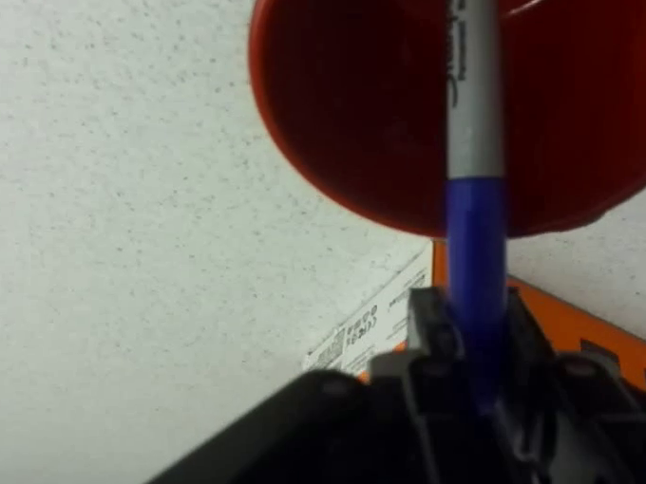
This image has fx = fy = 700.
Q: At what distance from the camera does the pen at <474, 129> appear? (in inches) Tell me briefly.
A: It's 5.8 inches away.
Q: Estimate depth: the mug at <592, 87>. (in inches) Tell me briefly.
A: The mug at <592, 87> sits about 6.6 inches away.
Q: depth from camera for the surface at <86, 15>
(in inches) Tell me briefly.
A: Maybe 9.4 inches.
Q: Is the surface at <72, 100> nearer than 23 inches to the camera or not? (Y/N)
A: Y
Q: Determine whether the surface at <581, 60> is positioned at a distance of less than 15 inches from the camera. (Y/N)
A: Y
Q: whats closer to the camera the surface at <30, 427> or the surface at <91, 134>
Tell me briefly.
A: It's the surface at <91, 134>.
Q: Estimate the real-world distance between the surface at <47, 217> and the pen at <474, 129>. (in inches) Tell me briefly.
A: Estimated: 9.6 inches.
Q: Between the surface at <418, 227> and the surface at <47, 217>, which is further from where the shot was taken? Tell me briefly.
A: The surface at <47, 217> lies farther out.
